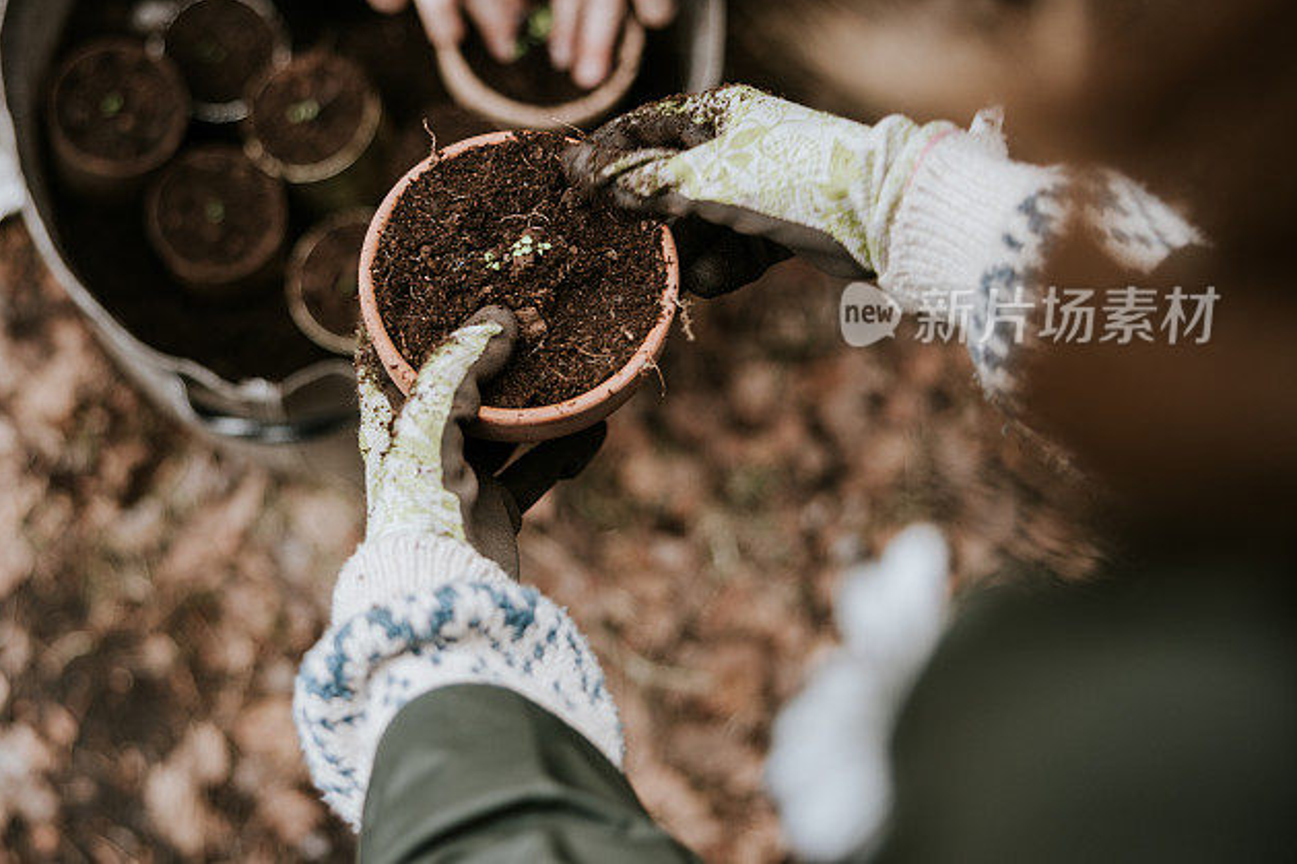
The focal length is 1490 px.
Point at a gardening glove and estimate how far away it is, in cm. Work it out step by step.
Pixel: (757, 180)
Opposite edges: (568, 163), (1001, 159)
Apparent size = √((1001 - 568)² + (163 - 159)²) = 433 px
Real size ≈ 17.8 cm
Distance = focal length · real size / apparent size = 1490 · 17.8 / 433 = 61.3 cm
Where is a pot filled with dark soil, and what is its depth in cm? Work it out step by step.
Pixel: (528, 273)
Opposite edges: (384, 203), (652, 363)
Apparent size = √((652 - 384)² + (363 - 203)²) = 312 px
Real size ≈ 13.2 cm
Distance = focal length · real size / apparent size = 1490 · 13.2 / 312 = 63.0 cm
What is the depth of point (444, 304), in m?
0.628
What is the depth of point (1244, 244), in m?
0.390
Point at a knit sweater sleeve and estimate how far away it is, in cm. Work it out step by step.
Pixel: (427, 650)
Opposite edges: (295, 683), (576, 629)
Apparent size = √((576 - 295)² + (683 - 629)²) = 286 px
Real size ≈ 10.6 cm
Distance = focal length · real size / apparent size = 1490 · 10.6 / 286 = 55.2 cm
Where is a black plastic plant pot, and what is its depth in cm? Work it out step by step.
Pixel: (114, 118)
Opposite edges: (89, 196), (139, 42)
Apparent size = √((139 - 89)² + (196 - 42)²) = 162 px
Real size ≈ 10.0 cm
Distance = focal length · real size / apparent size = 1490 · 10.0 / 162 = 92.0 cm
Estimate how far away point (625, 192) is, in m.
0.623
